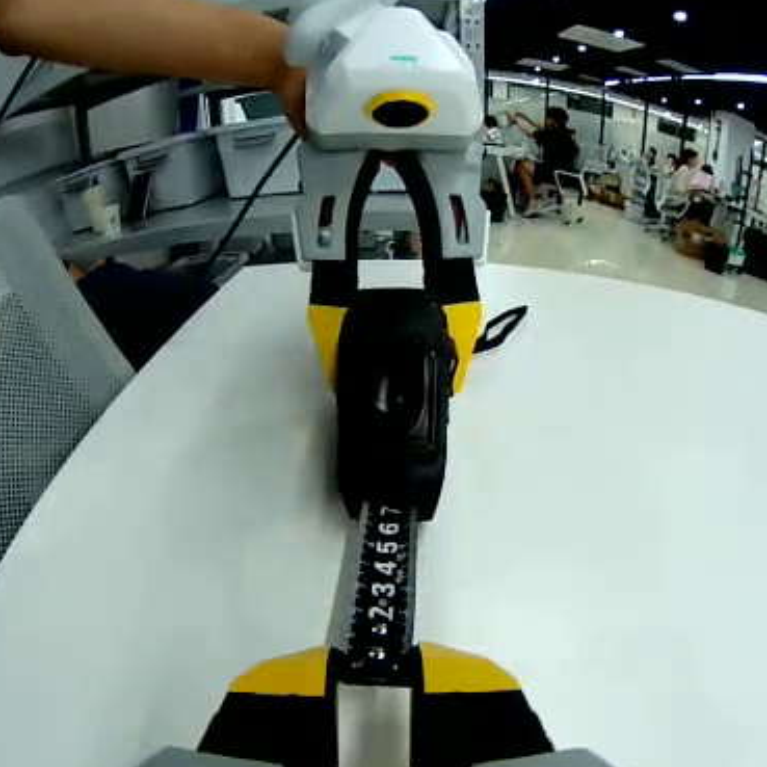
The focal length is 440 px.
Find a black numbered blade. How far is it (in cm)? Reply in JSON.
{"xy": [379, 639], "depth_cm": 12.3}
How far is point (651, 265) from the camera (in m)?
2.987
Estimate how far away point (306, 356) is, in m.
0.312
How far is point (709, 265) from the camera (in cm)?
316.6
